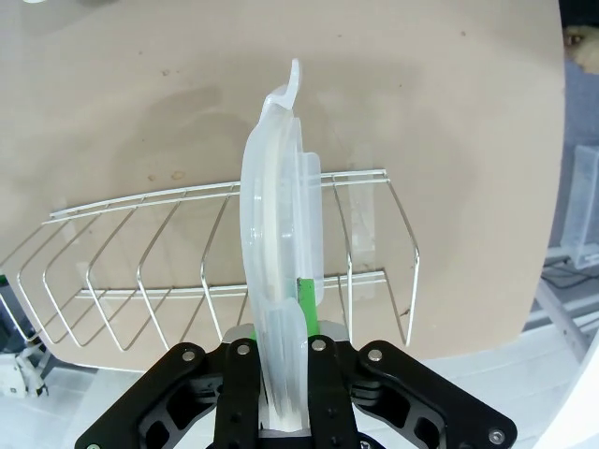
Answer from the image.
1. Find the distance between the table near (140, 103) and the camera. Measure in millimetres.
226 millimetres
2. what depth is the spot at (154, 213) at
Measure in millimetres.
262 millimetres
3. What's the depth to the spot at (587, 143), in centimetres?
104.9 centimetres
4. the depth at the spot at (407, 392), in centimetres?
8.7 centimetres
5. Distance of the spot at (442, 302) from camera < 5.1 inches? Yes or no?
no
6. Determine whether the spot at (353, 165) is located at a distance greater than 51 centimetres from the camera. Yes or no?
no
